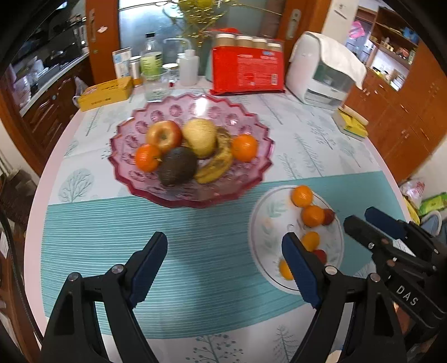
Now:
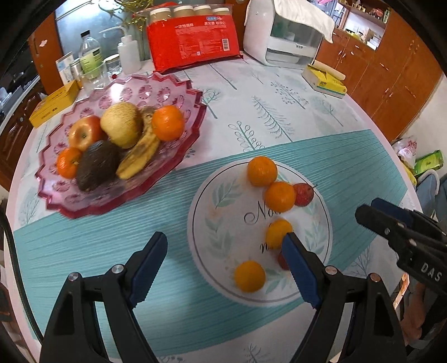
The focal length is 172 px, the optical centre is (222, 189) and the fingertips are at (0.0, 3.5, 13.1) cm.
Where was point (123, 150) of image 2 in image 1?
[198, 158]
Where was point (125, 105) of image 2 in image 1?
[208, 123]
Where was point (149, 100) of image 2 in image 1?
[217, 120]
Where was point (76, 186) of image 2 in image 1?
[154, 180]
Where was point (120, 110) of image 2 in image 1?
[206, 126]
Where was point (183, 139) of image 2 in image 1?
[256, 164]
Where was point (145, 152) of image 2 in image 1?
[223, 166]
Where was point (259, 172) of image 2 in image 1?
[302, 196]
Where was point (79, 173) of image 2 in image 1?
[165, 170]
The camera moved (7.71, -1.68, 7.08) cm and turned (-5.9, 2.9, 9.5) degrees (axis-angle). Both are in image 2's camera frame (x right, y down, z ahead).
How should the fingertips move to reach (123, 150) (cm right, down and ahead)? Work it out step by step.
Same point in image 1: (198, 158)
Lens distortion: too large to triangulate
Depth ≈ 21.6 cm
Right of the camera ≈ -14.4 cm
Down from the camera ≈ -5.7 cm
Offset = (right, down, depth) - fingertips = (-14.4, -5.7, 21.6) - (0.0, 3.5, 13.1) = (-14.4, -9.2, 8.5) cm
Would the fingertips close on that exact spot? no
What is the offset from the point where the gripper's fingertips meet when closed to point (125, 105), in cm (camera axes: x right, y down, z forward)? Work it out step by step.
Same point in image 1: (208, 123)
Lens distortion: too large to triangulate
Depth ≈ 18.9 cm
Right of the camera ≈ -13.4 cm
Down from the camera ≈ -11.5 cm
Offset = (right, down, depth) - fingertips = (-13.4, -11.5, 18.9) - (0.0, 3.5, 13.1) = (-13.4, -15.0, 5.8) cm
Would the fingertips close on that exact spot? no
